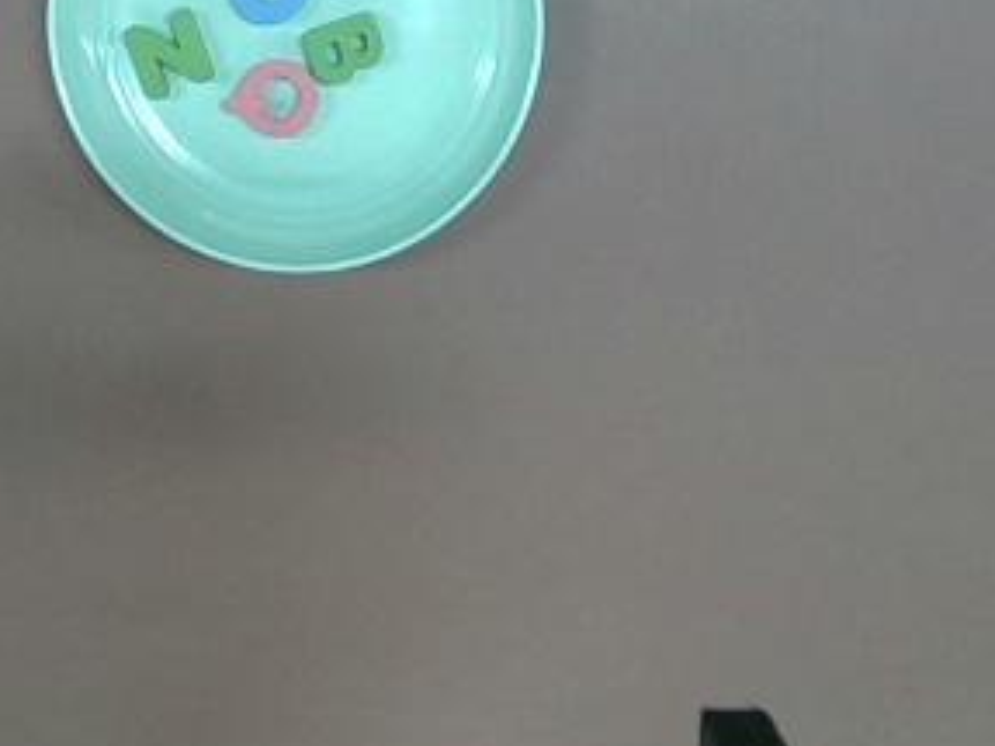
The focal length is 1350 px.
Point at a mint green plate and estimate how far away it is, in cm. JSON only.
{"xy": [296, 19], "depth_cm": 55.4}
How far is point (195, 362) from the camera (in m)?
0.587
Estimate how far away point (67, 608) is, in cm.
60.9
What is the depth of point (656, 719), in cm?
61.8
